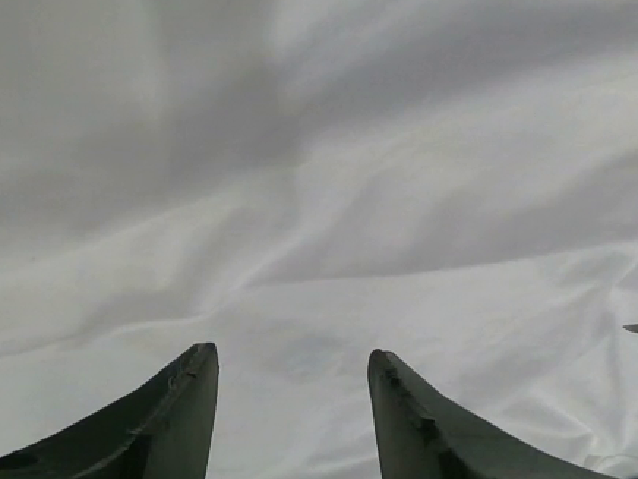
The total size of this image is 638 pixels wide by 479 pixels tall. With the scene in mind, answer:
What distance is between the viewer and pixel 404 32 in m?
0.171

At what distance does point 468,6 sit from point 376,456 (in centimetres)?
21.8

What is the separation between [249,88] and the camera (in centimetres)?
17.1

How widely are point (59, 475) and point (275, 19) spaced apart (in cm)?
13.5

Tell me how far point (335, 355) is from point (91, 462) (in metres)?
0.181

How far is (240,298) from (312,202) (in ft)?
0.156

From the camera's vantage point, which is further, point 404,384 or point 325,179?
point 325,179

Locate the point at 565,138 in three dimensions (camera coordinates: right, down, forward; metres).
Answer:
(0.085, -0.035, 0.202)

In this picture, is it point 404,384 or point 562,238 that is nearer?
point 404,384

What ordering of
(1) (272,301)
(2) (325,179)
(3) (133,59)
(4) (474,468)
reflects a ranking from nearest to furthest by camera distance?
(4) (474,468)
(3) (133,59)
(2) (325,179)
(1) (272,301)

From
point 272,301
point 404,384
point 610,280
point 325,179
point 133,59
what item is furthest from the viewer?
point 610,280

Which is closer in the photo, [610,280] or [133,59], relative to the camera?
[133,59]

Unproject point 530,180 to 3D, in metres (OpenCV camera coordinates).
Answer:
(0.076, -0.021, 0.209)

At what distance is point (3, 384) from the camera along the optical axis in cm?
21.8

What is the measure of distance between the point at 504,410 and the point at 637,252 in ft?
0.328

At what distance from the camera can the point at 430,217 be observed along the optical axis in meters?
0.210

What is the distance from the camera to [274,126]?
17.9 centimetres

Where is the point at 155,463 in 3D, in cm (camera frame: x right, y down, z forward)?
(-2.5, 3.4, 8.3)

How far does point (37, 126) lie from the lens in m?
0.165

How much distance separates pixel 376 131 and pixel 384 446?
10.2 cm

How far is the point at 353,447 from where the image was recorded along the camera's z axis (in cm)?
28.6

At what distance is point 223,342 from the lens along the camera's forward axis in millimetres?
227

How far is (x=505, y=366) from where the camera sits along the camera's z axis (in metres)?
0.265
